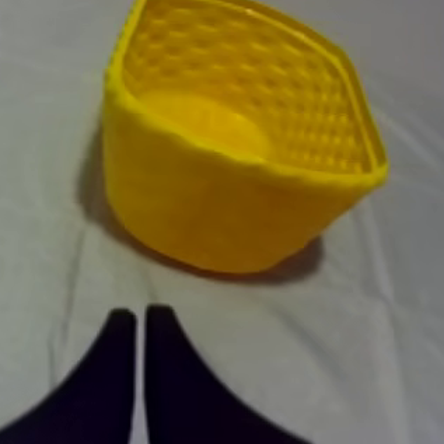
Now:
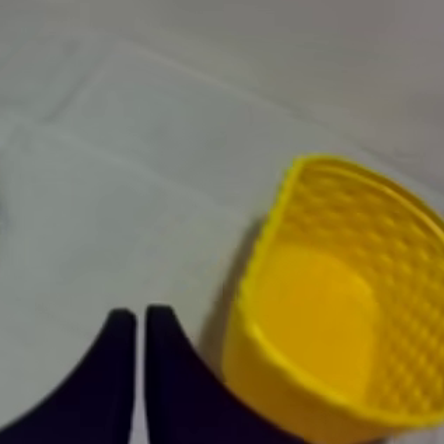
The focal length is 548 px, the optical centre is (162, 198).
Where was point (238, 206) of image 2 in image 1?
[98, 69]
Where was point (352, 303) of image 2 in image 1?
[239, 140]
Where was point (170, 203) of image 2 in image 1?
[25, 72]
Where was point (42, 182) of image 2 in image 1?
out of view
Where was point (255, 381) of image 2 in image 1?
[148, 176]
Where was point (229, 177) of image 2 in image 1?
[83, 47]
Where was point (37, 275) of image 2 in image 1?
out of view
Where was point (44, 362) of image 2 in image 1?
out of view
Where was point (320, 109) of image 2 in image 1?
out of view
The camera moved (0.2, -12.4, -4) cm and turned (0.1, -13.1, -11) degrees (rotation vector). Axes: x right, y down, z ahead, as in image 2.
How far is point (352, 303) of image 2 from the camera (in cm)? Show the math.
Same point in image 1: (239, 140)
Lens distortion: too large to triangulate
Estimated depth ≈ 48.2 cm
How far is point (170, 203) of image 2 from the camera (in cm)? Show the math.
Same point in image 1: (25, 72)
Lens distortion: too large to triangulate
Estimated depth ≈ 50.7 cm
